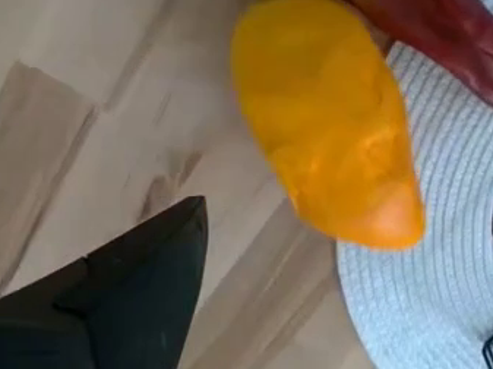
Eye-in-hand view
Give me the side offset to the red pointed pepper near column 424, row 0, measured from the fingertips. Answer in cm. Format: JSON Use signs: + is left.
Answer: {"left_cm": -3.6}
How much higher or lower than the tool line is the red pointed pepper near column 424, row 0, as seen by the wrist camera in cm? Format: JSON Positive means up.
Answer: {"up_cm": 3.9}
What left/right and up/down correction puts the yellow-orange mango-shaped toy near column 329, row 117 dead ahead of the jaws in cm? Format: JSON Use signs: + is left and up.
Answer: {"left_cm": 0.2, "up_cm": 0.1}
